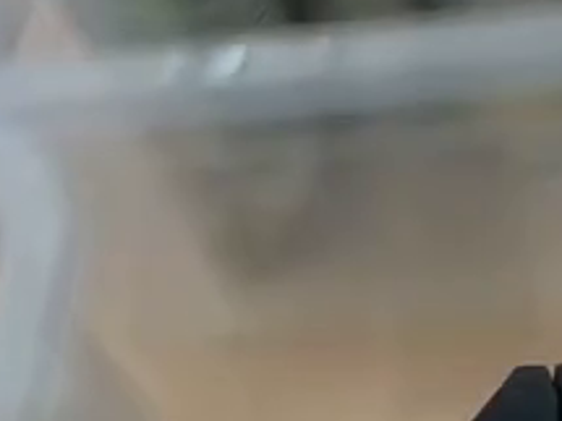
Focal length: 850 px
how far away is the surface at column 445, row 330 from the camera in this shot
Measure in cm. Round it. 30 centimetres
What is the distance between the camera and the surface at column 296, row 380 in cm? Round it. 30 centimetres
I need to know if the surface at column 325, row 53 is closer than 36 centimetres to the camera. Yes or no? yes
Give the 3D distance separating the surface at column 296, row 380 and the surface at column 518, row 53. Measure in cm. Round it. 15 centimetres
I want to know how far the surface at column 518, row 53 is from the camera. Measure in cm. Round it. 20 centimetres
